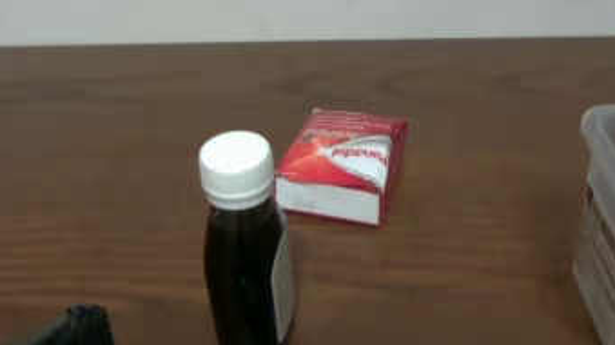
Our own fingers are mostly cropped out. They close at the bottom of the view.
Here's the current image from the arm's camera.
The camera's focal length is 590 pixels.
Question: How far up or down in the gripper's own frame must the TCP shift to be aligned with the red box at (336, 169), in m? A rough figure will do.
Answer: Down by 0.11m

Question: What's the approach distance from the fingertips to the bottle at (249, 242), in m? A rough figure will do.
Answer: Roughly 0.13m

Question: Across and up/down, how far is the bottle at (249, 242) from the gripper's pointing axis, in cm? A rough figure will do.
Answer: Left by 6cm and down by 8cm

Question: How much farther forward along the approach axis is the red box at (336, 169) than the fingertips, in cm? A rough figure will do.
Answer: Roughly 25cm

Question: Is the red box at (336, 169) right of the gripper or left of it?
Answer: Left

